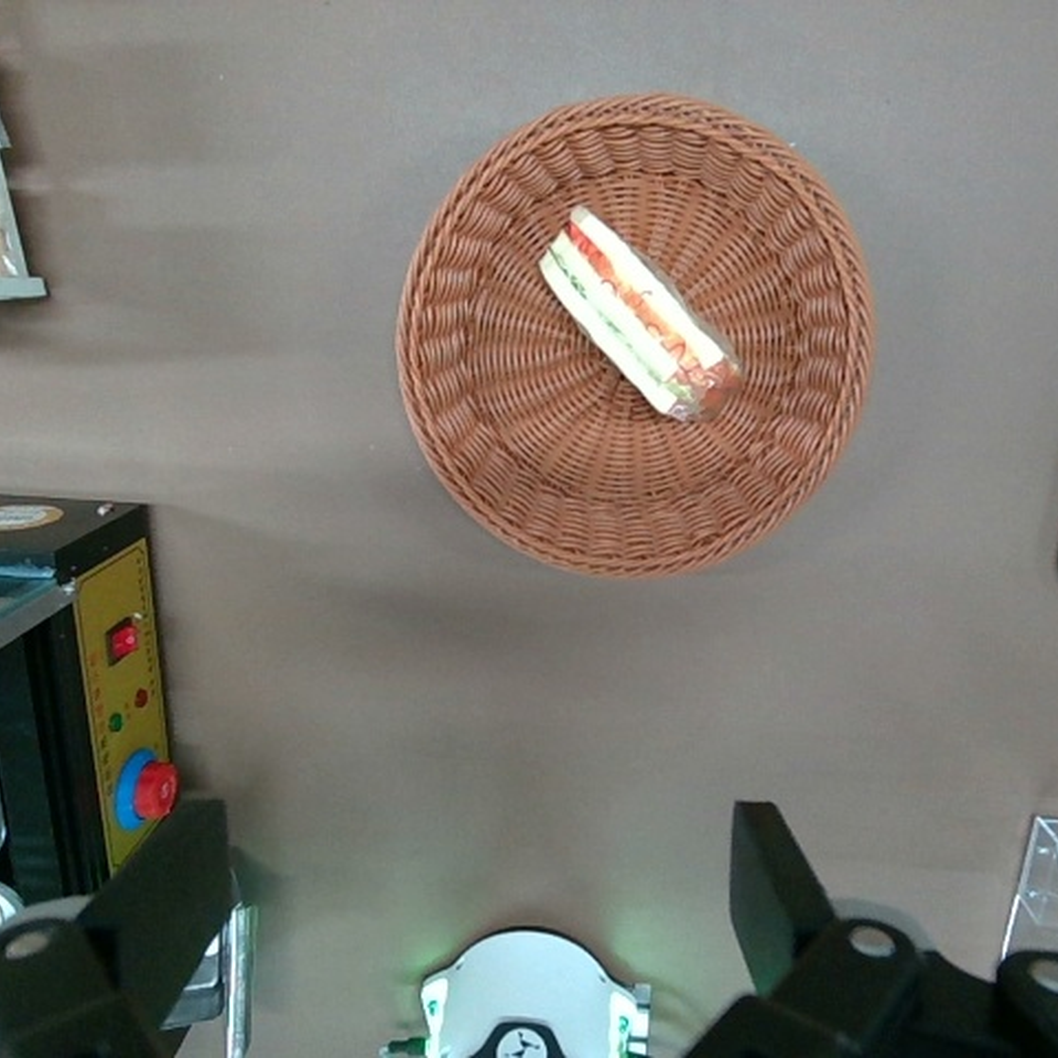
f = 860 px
Need depth of the basket at (501, 463) from the camera. Reply in plain English.
Looking through the camera, the basket at (501, 463) is about 0.593 metres away.

What does the sandwich at (635, 316) measure across? Reply in plain English.
The width of the sandwich at (635, 316) is 0.050 metres.

Looking at the basket at (501, 463), how wide is it? Reply in plain English.
The true width of the basket at (501, 463) is 0.291 metres.

Let me check the distance from the sandwich at (635, 316) to the basket at (501, 463). Reply in plain English.
A string stretched from the sandwich at (635, 316) to the basket at (501, 463) would measure 0.158 metres.

